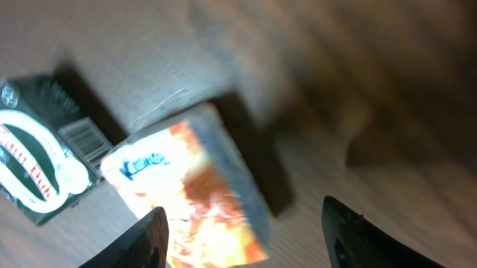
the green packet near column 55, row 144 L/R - left
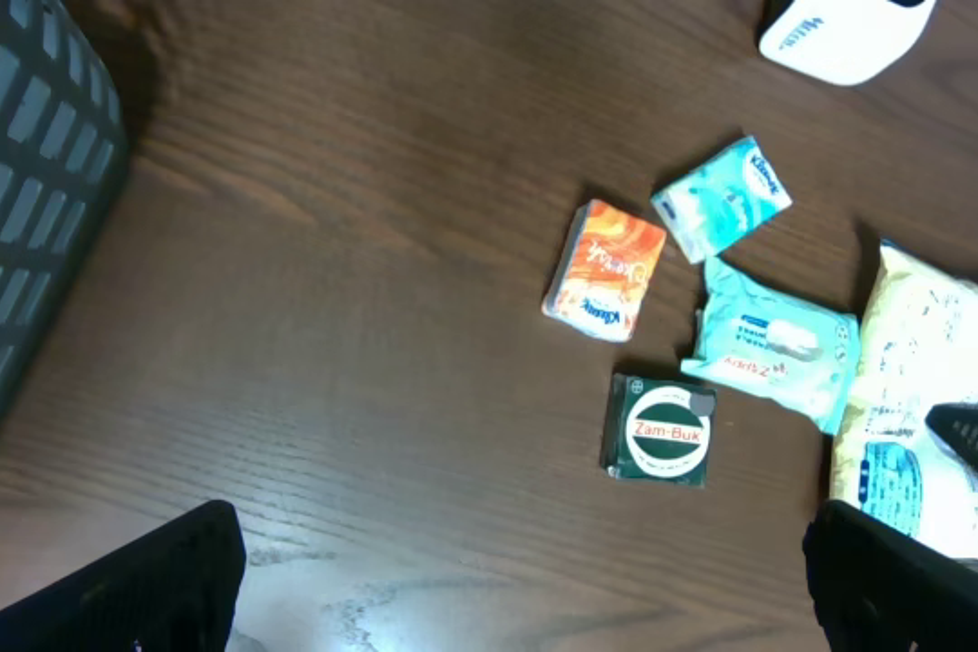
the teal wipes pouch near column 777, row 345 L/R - right
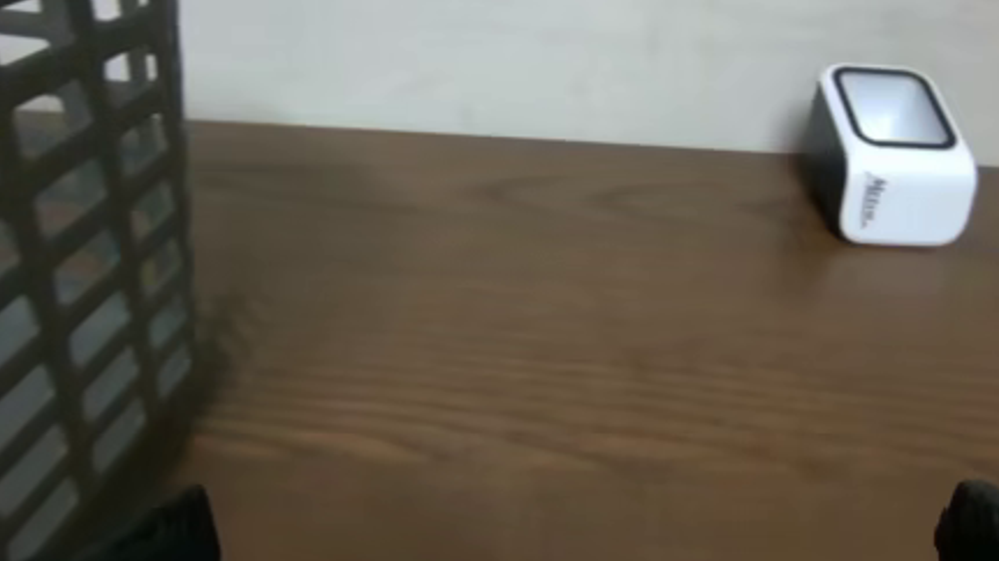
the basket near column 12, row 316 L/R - left
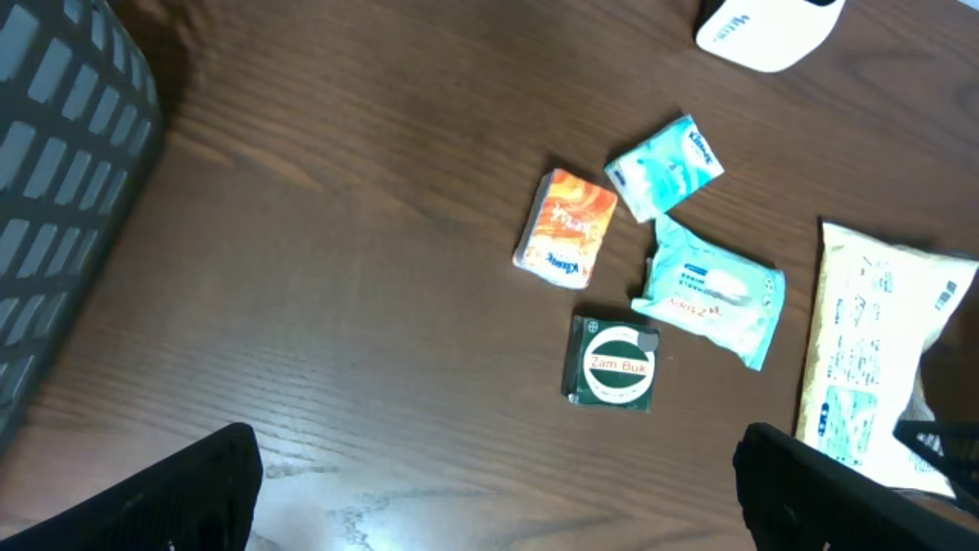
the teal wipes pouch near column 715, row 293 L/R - right
